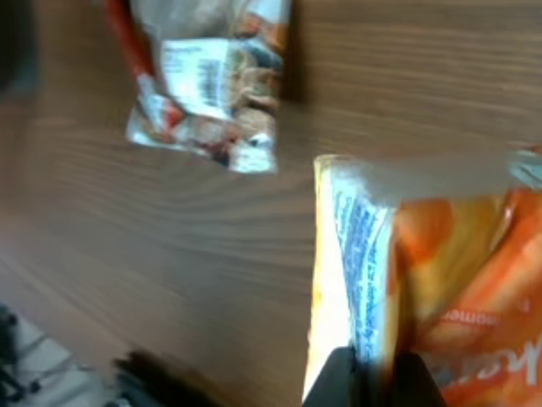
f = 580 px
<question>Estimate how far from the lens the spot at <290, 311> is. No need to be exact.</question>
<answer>About 14 inches.</answer>
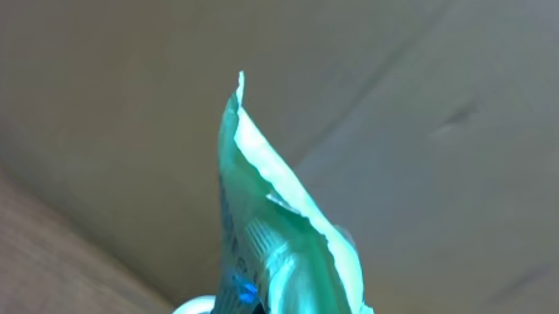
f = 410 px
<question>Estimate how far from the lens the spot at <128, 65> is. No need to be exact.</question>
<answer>About 10 inches.</answer>
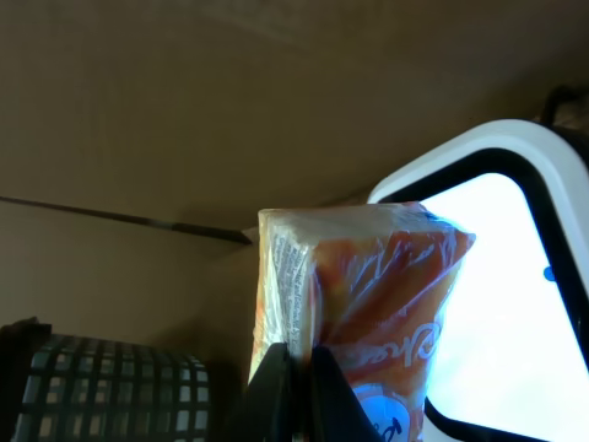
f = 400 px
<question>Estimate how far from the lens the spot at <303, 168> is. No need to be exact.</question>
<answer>About 13 inches.</answer>
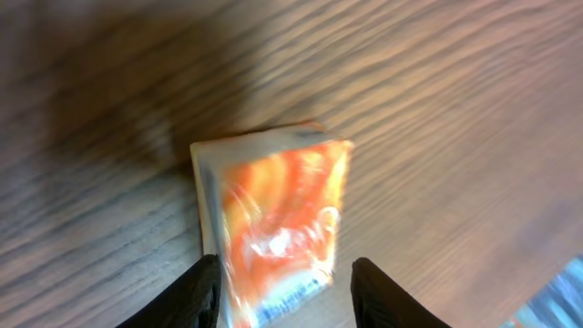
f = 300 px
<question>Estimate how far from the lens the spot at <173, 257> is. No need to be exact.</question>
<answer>About 5 inches.</answer>
